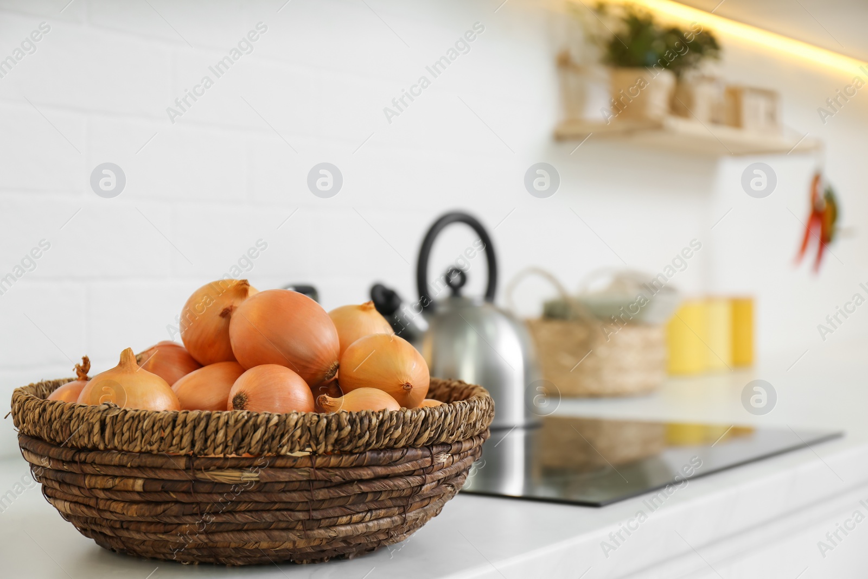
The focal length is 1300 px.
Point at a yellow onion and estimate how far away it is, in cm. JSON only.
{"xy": [286, 335], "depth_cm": 89.1}
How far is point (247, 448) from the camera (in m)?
0.826
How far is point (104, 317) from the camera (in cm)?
127.8
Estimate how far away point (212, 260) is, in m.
1.370
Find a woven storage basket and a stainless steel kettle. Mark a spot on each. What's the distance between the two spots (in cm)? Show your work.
Woven storage basket: at (241, 490), depth ≈ 83.7 cm
Stainless steel kettle: at (466, 331), depth ≈ 138.1 cm
Offset in the image plane ≈ 17.9 cm
Depth offset = 138.1 − 83.7 = 54.4 cm
Straight-line distance = √(offset in the image plane² + depth offset²) = √(17.9² + 54.4²) = 57.3 cm
